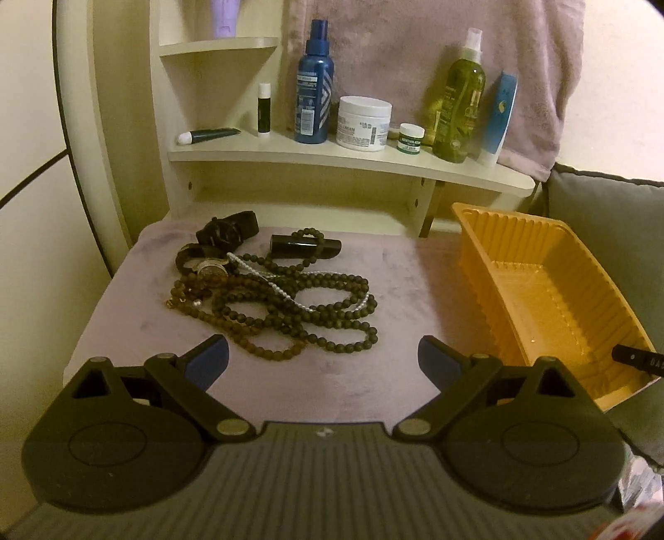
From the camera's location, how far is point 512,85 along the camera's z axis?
300mm

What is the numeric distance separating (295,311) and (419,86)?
32.1cm

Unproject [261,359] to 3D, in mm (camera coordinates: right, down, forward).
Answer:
(-53, 78, 243)

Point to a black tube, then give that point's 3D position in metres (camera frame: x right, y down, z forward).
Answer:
(305,245), at (-0.021, -0.020, 0.331)

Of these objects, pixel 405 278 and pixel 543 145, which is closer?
pixel 405 278

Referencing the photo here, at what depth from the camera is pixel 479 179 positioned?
0.344 metres

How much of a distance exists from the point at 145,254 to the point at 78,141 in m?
0.253

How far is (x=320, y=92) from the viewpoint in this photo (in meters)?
0.314

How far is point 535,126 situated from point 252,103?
1.379 feet

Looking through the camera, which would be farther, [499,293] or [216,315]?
[216,315]

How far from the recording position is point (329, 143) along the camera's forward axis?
0.365m

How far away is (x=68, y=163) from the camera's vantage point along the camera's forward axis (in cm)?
34.7

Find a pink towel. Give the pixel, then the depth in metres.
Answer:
[415,50], 0.311 metres

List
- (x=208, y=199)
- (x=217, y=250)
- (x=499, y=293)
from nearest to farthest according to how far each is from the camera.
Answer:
(x=499, y=293) → (x=217, y=250) → (x=208, y=199)

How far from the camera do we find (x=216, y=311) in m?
0.269

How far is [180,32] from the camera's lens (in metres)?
0.268

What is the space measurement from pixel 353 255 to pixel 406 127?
176 mm

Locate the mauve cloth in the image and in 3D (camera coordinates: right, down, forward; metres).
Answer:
(340,386), at (0.012, 0.097, 0.231)

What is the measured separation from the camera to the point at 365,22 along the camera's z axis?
29.3cm

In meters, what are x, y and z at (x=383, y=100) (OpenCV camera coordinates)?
(0.076, -0.214, 0.361)

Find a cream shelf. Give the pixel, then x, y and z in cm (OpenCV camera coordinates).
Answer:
[345,160], at (2.3, -11.8, 33.9)
